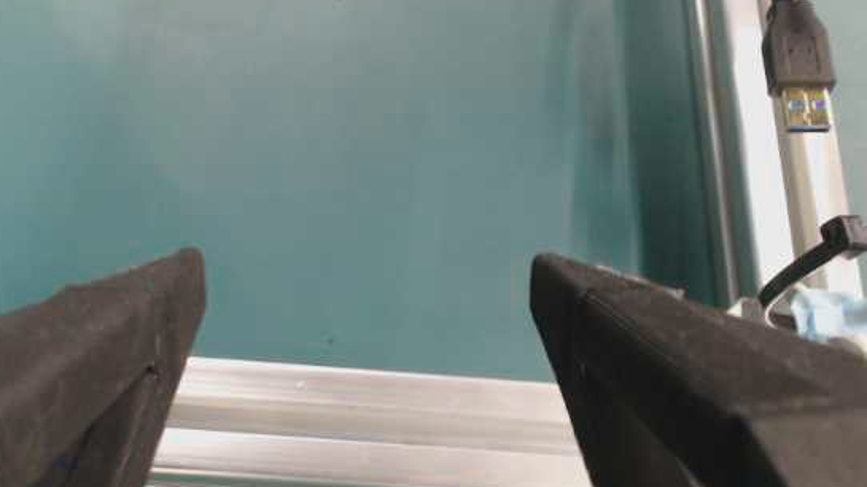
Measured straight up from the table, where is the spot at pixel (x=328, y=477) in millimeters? 21
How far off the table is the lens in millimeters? 275
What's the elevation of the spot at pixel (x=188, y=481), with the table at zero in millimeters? 17
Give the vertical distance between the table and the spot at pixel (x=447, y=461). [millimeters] 23
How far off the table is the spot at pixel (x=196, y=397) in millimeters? 20
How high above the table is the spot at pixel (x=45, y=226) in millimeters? 0
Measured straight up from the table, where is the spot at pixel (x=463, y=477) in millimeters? 22
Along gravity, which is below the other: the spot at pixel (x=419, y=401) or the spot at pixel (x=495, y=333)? spot at pixel (x=495, y=333)
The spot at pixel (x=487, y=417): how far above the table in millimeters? 23
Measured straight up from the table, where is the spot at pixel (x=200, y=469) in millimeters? 20
